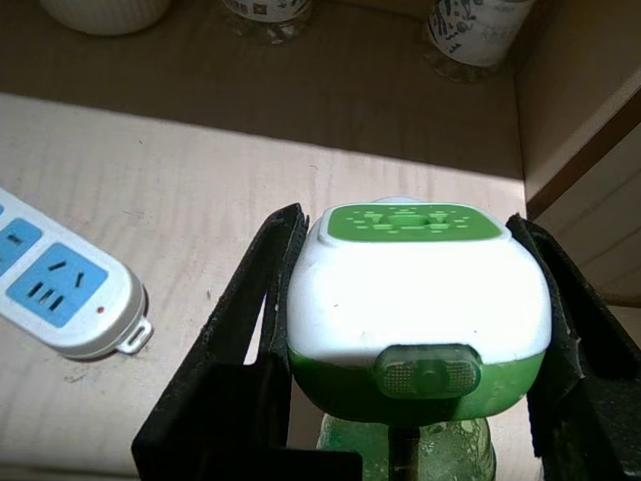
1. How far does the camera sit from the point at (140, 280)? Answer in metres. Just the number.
0.270
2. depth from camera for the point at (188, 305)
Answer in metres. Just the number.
0.266
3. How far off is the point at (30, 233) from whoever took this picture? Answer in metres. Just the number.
0.245
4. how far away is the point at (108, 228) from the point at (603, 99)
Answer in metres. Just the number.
0.292
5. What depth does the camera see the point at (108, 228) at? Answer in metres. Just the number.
0.283
